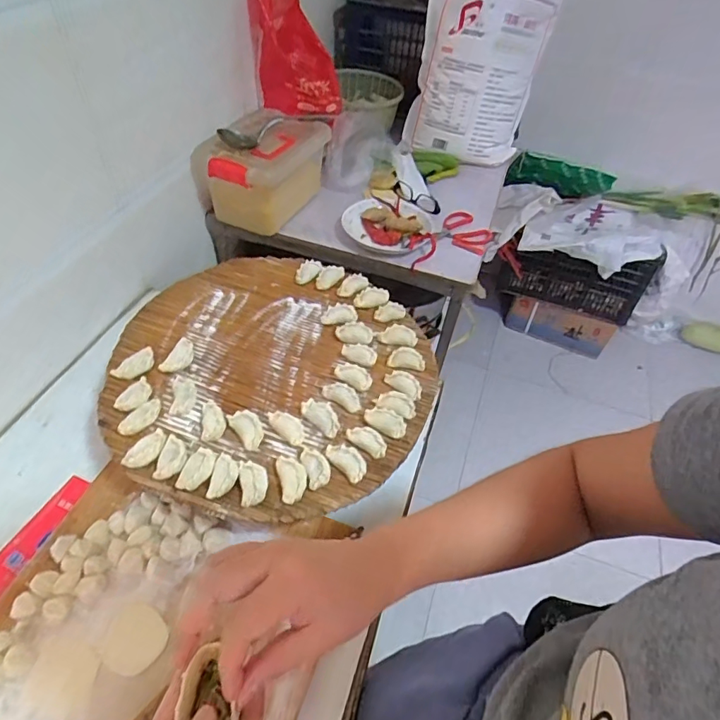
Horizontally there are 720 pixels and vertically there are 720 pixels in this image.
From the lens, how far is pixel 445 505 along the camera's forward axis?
0.364 metres

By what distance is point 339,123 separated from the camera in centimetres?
114.3

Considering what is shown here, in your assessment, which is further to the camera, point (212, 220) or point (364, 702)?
point (212, 220)

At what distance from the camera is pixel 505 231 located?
1.693m

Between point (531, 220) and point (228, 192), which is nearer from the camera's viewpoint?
point (228, 192)

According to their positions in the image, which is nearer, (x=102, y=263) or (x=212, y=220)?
(x=102, y=263)

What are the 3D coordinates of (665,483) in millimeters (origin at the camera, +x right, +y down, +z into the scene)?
(194, 79, 308)

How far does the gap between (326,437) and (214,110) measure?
0.812m

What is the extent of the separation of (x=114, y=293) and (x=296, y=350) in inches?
17.92

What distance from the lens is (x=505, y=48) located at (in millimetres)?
1136

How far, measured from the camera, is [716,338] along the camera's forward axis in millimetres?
1977

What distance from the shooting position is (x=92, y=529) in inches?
24.00

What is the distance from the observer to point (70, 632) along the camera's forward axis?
1.778ft

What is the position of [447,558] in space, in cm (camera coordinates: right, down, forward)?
(6.1, 13.9, 34.2)

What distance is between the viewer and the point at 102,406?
64.3cm

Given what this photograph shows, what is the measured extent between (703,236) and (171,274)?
1.710 m

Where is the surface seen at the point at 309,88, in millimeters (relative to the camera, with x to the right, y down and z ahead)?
(-120, -645, 1154)

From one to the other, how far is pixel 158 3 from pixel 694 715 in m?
1.246

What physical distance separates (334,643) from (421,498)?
50.71 inches

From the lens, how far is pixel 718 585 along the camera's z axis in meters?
0.225

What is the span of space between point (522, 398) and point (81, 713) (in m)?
1.680

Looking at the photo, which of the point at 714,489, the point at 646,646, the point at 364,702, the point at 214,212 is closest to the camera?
the point at 646,646

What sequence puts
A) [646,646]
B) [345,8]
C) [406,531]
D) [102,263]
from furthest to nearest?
[345,8]
[102,263]
[406,531]
[646,646]
